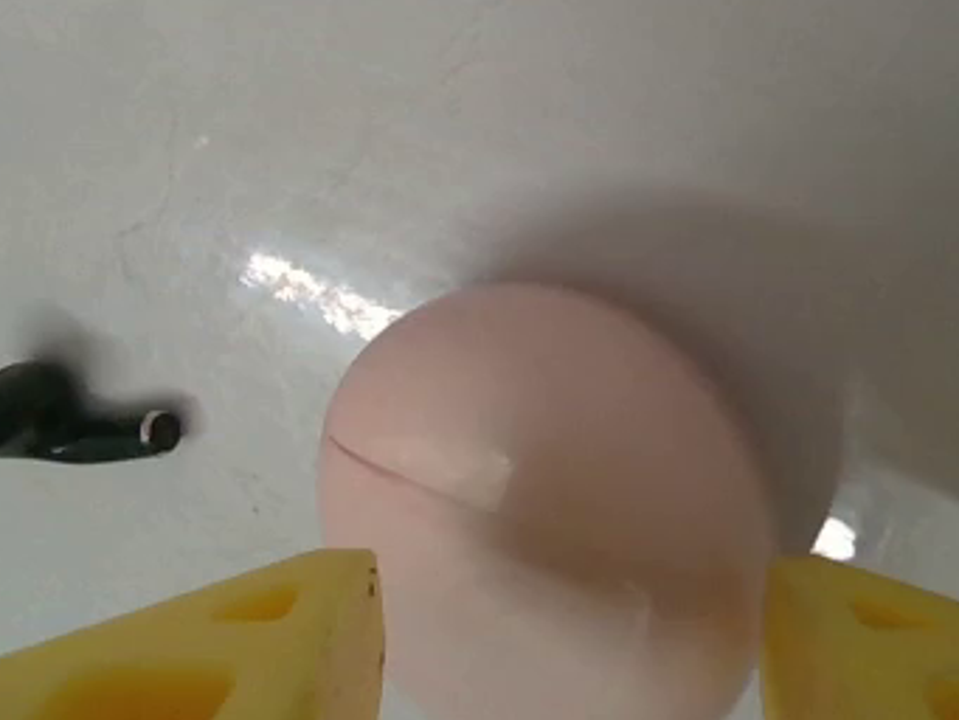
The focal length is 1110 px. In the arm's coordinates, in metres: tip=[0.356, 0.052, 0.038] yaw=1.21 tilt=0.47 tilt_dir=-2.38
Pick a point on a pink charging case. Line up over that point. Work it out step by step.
Pink charging case: at (549, 521)
Going straight down, the gripper lands at: (590, 579)
Error right in the image ~ -0.005 m
Error up in the image ~ 0.005 m
Image right, in the arm's axes = (cos(yaw), sin(yaw)) = (cos(1.21), sin(1.21)) = (0.353, 0.936)
Image up, in the arm's axes = (-sin(yaw), cos(yaw)) = (-0.936, 0.353)
Move = error right * image right + error up * image up = -0.005 * (0.353, 0.936) + 0.005 * (-0.936, 0.353) = (-0.006, -0.003) m
New position = tip + move = (0.356, 0.052) + (-0.006, -0.003) = (0.350, 0.049) m
Length of the move = sqrt((-0.006)**2 + (-0.003)**2) = 0.007 m
Lined up already (within 0.02 m)? 0.007 < 0.02, so yes
